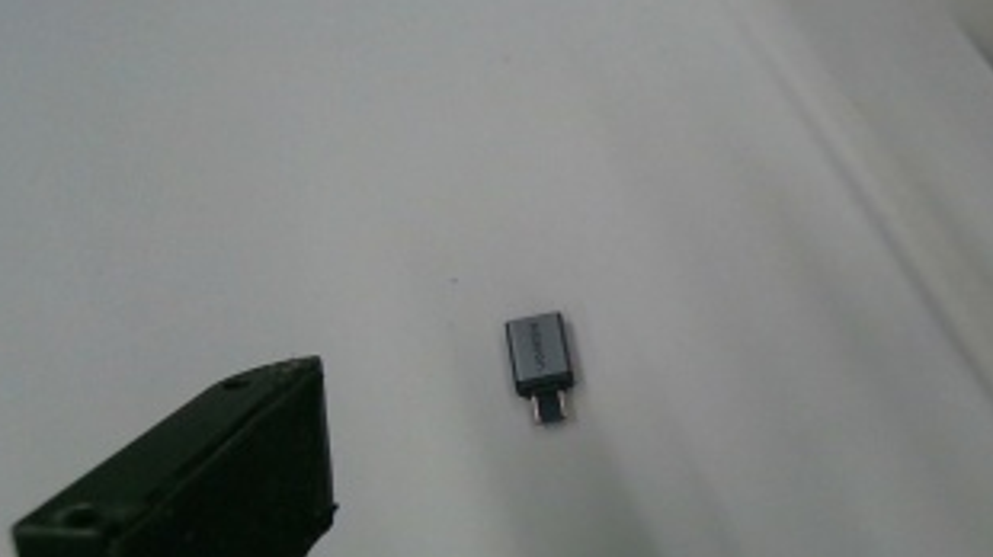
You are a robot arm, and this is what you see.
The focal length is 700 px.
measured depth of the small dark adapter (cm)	17.3
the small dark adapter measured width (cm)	1.5
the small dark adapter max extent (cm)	2.5
